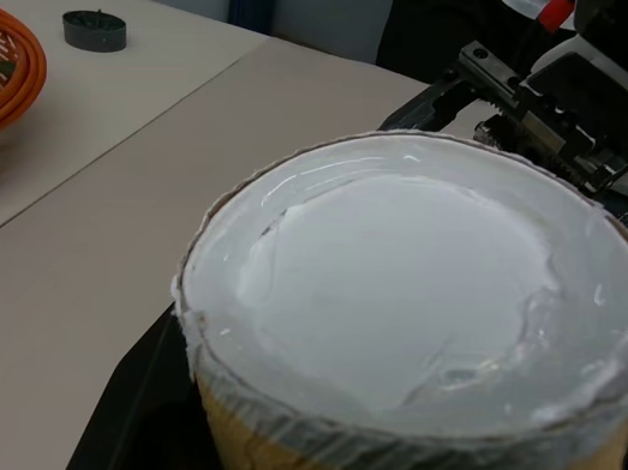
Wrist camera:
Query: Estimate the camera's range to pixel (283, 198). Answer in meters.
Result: 0.070m
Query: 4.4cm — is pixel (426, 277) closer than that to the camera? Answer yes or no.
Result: No
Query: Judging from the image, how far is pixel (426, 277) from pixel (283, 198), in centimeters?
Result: 2.4cm
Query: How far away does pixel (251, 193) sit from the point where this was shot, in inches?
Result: 2.8in
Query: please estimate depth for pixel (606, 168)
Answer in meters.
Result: 0.149m
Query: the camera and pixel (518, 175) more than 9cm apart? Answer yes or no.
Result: No
